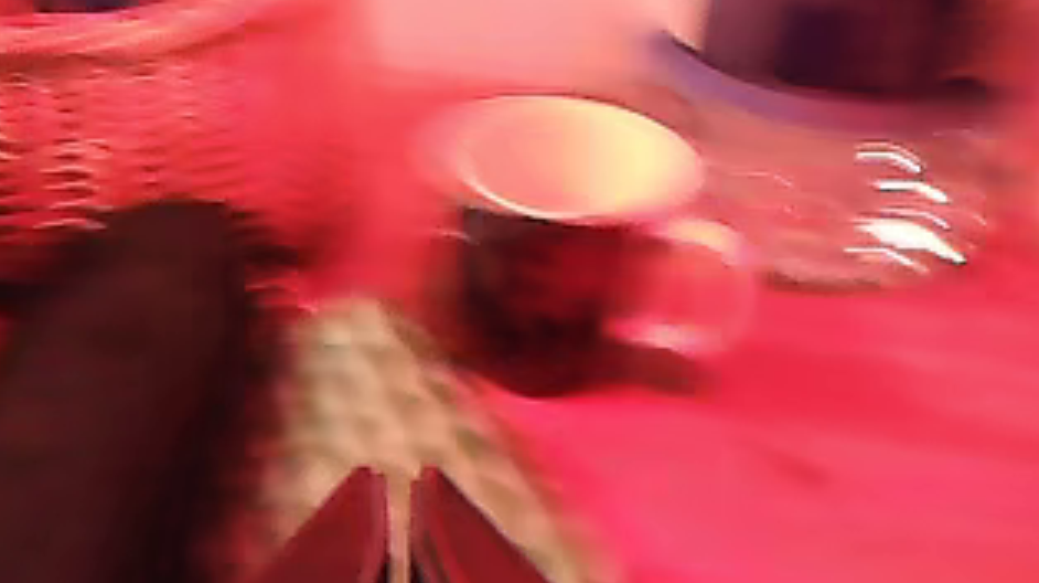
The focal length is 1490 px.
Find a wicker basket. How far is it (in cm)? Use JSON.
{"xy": [206, 91], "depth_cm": 50.1}
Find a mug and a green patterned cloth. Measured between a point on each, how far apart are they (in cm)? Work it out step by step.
Mug: at (584, 250), depth ~ 47.9 cm
Green patterned cloth: at (368, 399), depth ~ 43.6 cm
Gap in the image plane ~ 8.1 cm
Depth gap = 47.9 - 43.6 = 4.3 cm
Total distance = sqrt(gap in the image plane**2 + depth gap**2) = sqrt(8.1**2 + 4.3**2) = 9.2 cm
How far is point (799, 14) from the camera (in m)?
0.52
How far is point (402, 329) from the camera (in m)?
0.46
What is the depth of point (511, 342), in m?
0.51
